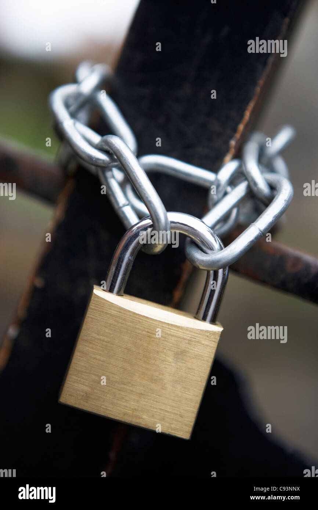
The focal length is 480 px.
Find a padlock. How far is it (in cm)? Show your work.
Position in the image: (146, 345)
Edge pixels: (123, 422), (184, 214)
Apparent size = sqrt((184 - 123)^2 + (422 - 214)^2) = 217 px
Physical size ≈ 7.1 cm
Depth = focal length * physical size / apparent size = 480 * 7.1 / 217 = 15.7 cm
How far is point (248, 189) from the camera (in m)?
0.161
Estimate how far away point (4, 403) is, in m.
0.192
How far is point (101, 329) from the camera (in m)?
0.157
